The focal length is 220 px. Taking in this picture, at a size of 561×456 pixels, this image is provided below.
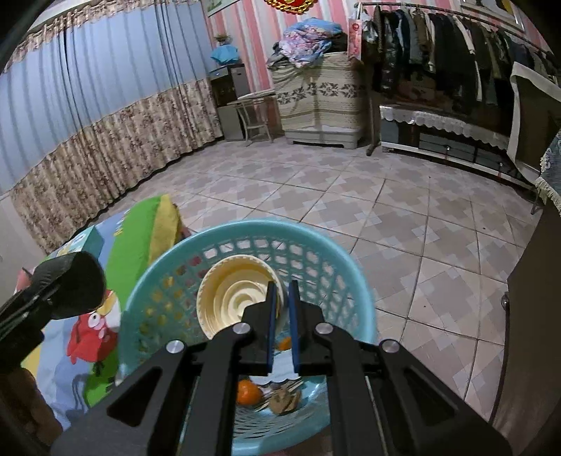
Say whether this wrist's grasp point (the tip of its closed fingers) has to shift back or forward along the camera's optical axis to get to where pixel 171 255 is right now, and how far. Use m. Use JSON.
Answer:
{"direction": "forward", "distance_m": 0.112}

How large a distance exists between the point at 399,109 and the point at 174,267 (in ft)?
5.884

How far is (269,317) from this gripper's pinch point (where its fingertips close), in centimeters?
4.4

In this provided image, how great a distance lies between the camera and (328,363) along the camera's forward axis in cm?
6.0

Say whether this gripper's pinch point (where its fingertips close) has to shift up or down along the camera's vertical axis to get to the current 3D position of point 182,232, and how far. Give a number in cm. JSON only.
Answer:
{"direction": "up", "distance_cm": 3.0}

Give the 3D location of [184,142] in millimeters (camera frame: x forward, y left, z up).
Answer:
(2436, 1256, 1137)

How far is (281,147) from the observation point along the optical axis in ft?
6.719

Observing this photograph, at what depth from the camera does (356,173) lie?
4.520 feet

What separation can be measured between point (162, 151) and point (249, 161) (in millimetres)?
1279

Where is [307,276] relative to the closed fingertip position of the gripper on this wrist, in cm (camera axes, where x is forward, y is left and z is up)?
(13.7, -3.2, -2.2)

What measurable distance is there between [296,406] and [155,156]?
2764 millimetres

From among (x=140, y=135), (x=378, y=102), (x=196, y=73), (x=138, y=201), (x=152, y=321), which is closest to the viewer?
(x=152, y=321)

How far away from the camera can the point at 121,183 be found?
1.934 metres

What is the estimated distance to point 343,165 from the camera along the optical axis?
151.3 centimetres

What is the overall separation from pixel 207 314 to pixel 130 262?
0.793 ft

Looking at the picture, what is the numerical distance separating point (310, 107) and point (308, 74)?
12.31 inches

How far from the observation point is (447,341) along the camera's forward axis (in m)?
0.474

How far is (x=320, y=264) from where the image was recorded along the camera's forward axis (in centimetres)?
23.3

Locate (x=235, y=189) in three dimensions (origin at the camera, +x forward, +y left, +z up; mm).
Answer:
(1491, 327, 289)

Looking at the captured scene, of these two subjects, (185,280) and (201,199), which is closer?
(185,280)

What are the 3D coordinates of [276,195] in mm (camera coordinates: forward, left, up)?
(1314, 29, 209)

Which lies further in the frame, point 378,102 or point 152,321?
point 378,102

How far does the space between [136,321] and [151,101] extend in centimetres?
271.2

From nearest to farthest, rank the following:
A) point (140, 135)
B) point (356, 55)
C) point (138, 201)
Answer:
point (356, 55) → point (138, 201) → point (140, 135)

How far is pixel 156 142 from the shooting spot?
7.055 feet

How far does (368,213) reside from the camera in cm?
103.0
